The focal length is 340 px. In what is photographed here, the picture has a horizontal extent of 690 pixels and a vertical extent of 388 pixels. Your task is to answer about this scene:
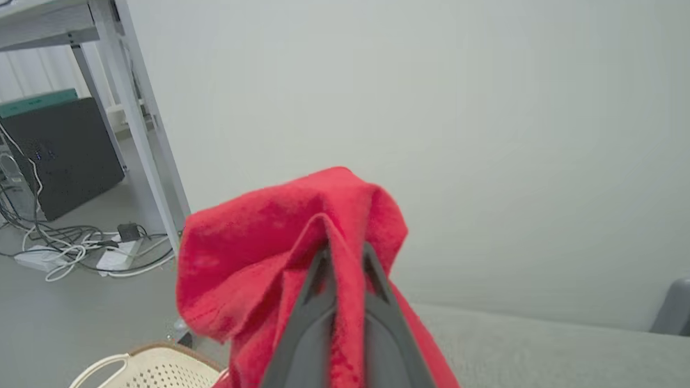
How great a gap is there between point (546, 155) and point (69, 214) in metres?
1.896

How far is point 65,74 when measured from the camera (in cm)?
241.8

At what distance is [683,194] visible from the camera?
0.467m

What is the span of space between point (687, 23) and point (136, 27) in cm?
81.2

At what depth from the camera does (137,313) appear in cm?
90.9

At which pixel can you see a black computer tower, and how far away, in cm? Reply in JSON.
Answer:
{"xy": [60, 154], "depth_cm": 150.8}

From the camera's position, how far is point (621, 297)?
1.830 feet

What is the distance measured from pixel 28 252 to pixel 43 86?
60.28 inches

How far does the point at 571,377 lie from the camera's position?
239 millimetres

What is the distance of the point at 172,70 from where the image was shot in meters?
0.637

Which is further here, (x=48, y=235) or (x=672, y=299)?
(x=48, y=235)

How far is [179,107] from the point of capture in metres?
0.667

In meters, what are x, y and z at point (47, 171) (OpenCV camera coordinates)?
(-1.261, -0.095, 1.452)

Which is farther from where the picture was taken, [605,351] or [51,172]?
[51,172]

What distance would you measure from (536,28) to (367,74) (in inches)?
9.19

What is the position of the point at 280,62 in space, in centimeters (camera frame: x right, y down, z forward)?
(-10.4, -21.1, 57.4)

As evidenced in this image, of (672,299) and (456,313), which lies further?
(672,299)

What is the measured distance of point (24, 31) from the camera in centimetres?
93.6
